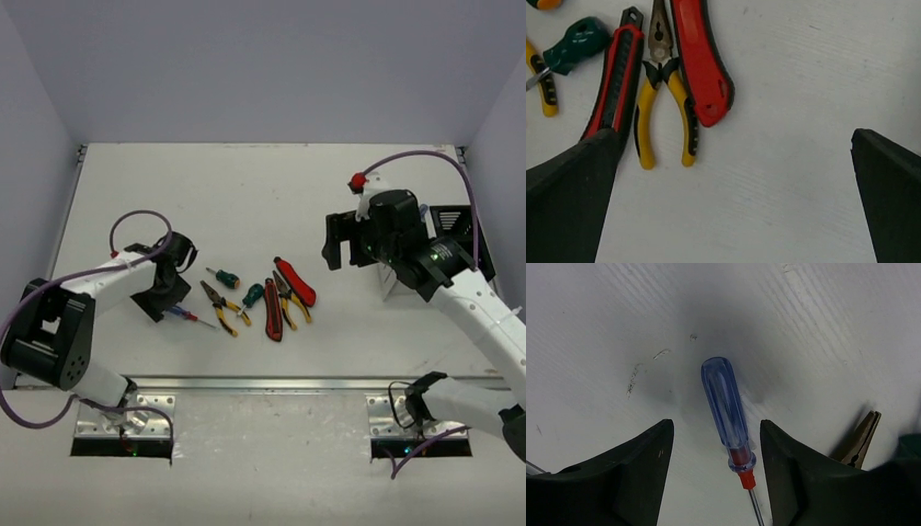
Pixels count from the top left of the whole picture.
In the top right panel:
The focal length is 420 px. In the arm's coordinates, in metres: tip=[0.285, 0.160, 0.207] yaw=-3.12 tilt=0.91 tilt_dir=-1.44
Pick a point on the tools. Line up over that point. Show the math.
Tools: pixel (685, 45)
Where the gripper would land: (770, 116)
Gap right in the picture ≈ -0.070 m
Gap up in the picture ≈ 0.063 m
Picture right, in the arm's axes = (cos(yaw), sin(yaw)) = (cos(-3.12), sin(-3.12)) = (-1.000, -0.022)
Picture up, in the arm's axes = (-sin(yaw), cos(yaw)) = (0.022, -1.000)
Move = gap right × picture right + gap up × picture up = -0.070 × (-1.000, -0.022) + 0.063 × (0.022, -1.000) = (0.071, -0.061) m
Goal = tip + move = (0.285, 0.160) + (0.071, -0.061) = (0.356, 0.099) m
Length of the move = √(0.071² + (-0.061)²) = 0.094 m
Lined up before the move (within 0.02 m)? 0.094 ≥ 0.02, so no
